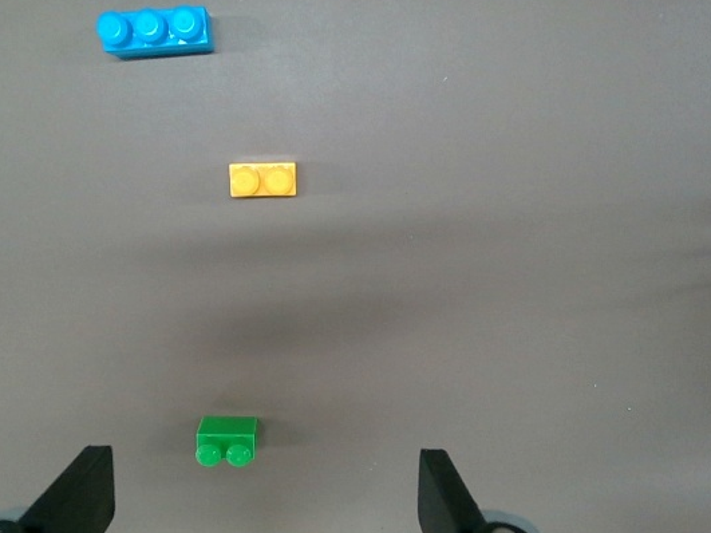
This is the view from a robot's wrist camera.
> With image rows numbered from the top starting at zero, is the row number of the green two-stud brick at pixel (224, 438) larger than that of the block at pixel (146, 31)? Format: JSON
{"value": "yes"}
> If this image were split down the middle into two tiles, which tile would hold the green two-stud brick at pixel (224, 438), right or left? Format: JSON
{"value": "left"}
